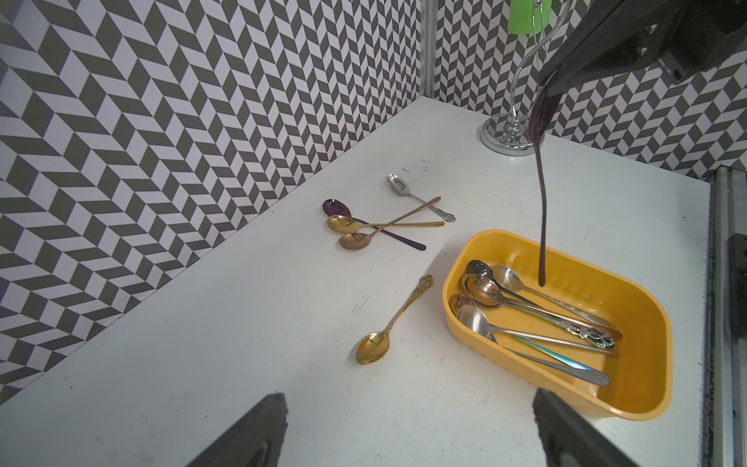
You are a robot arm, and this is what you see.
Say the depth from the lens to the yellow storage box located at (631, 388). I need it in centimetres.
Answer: The camera is 28.9 cm from the yellow storage box located at (631, 388).
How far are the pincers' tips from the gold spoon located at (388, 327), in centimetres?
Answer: Around 27.5 cm, I'd say.
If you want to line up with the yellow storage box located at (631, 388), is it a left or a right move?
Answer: That's right.
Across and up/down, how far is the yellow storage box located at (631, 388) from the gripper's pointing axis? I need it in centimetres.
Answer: In the gripper's frame, pointing the fingers straight at the yellow storage box located at (631, 388) calls for a shift of 26.7 cm to the right and 17.3 cm down.
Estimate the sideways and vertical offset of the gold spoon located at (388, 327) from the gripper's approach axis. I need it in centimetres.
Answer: To line the gripper up with the gold spoon located at (388, 327) in its own frame, it should move 0.3 cm to the left and 17.2 cm down.
